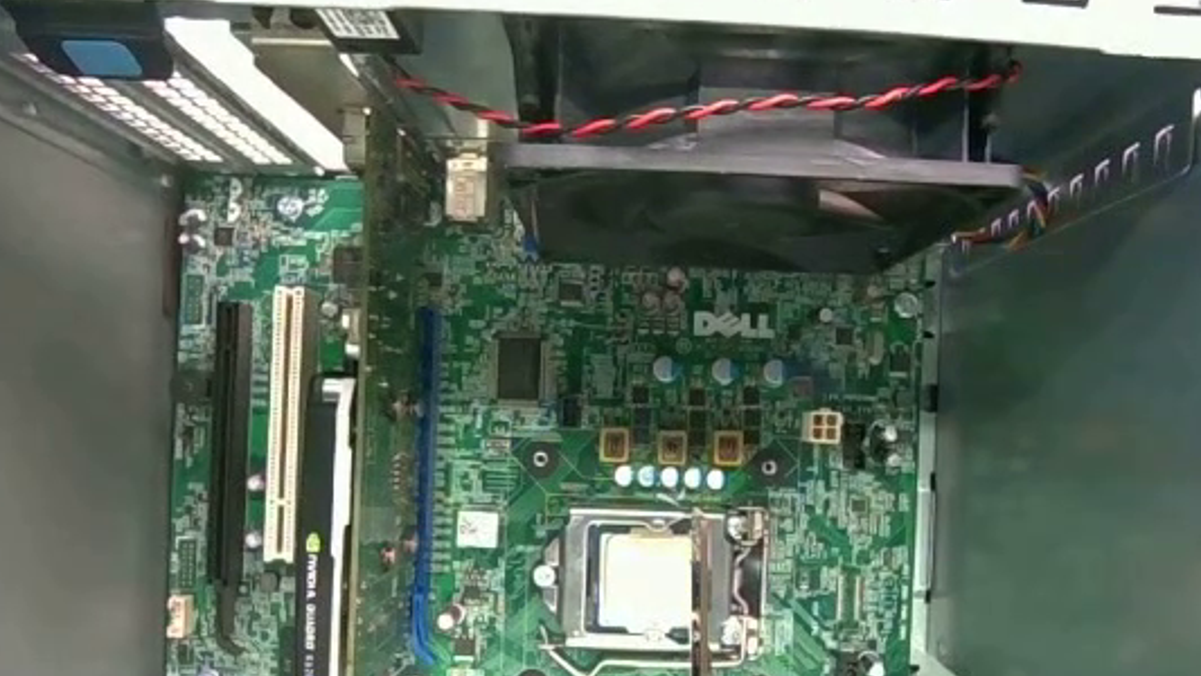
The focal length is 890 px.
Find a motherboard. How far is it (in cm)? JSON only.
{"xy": [472, 460], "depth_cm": 29.1}
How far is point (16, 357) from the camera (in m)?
0.220
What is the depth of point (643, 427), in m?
0.292
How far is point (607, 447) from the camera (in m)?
0.287
